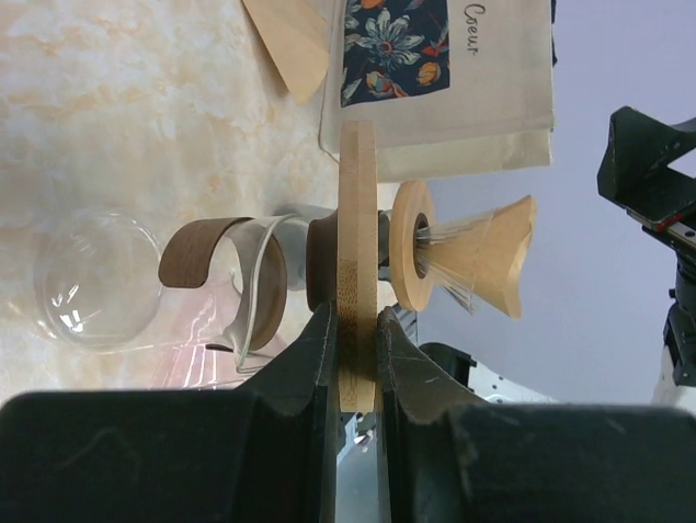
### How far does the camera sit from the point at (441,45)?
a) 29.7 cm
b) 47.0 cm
b

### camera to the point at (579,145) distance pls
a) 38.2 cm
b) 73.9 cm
b

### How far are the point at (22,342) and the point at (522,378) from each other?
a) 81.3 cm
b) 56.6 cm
a

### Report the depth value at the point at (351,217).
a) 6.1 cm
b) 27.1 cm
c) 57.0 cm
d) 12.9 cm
d

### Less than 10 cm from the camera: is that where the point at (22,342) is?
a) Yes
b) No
b

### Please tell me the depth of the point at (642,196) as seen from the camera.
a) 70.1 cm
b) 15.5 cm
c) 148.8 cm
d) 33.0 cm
d

